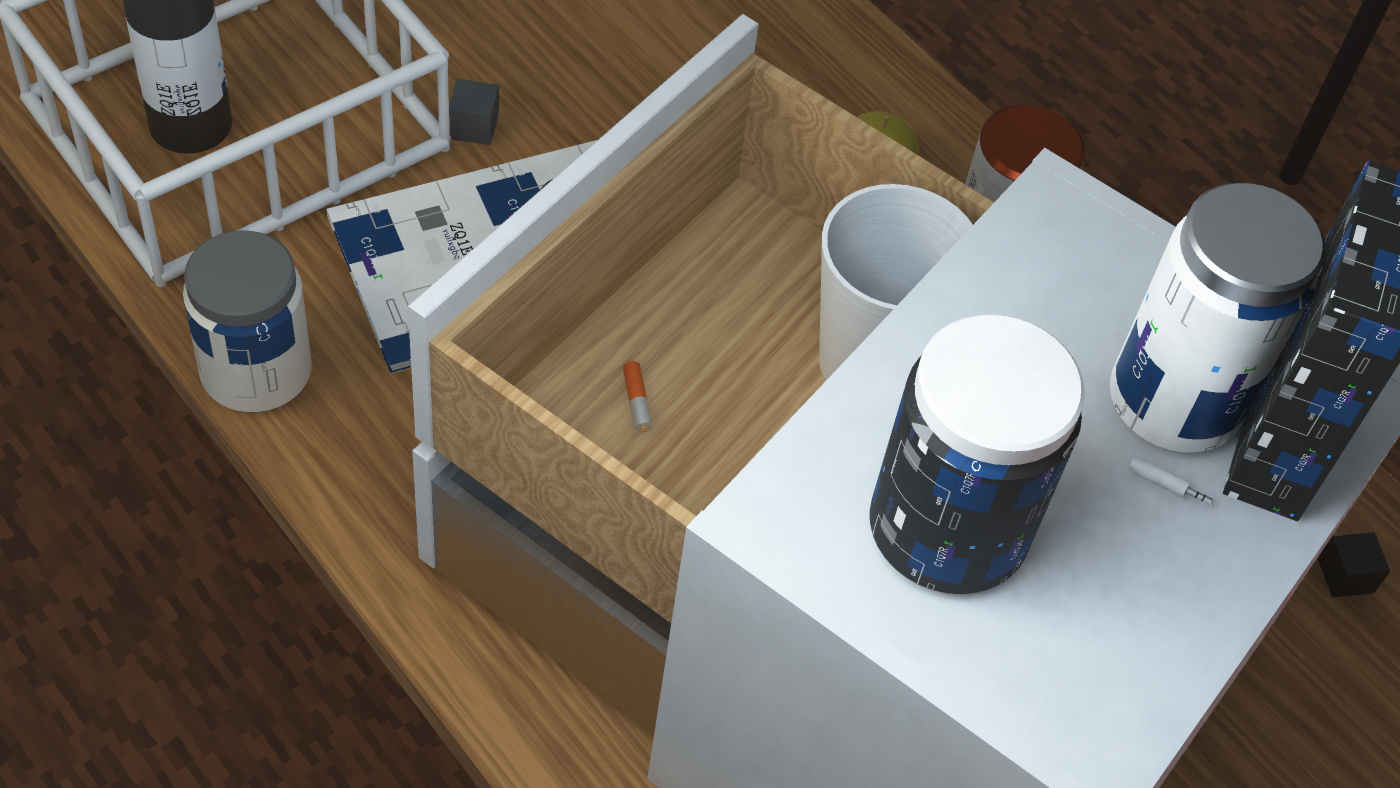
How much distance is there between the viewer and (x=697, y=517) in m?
0.965

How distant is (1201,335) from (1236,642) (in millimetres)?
148

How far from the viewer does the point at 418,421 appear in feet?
3.698

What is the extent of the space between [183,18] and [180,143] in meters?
0.124

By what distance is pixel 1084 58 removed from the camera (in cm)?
255.1

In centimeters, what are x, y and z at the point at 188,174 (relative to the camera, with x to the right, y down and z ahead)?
(-33.6, -14.4, 131.3)

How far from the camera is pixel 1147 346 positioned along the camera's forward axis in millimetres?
969

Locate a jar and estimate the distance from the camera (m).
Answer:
(1216, 316), 0.918 m

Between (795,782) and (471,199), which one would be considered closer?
(795,782)

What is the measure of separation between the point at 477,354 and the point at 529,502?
0.087 meters

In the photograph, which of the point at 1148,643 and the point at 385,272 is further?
the point at 385,272

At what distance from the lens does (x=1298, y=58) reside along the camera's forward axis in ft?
8.478

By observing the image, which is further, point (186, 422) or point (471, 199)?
point (186, 422)

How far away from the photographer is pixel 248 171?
144.6 cm

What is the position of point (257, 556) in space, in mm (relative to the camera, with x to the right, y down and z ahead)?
(-452, 166, 2041)

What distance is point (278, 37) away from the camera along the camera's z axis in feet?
4.997

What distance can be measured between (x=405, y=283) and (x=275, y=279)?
0.481 ft

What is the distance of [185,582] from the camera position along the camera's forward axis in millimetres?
2017
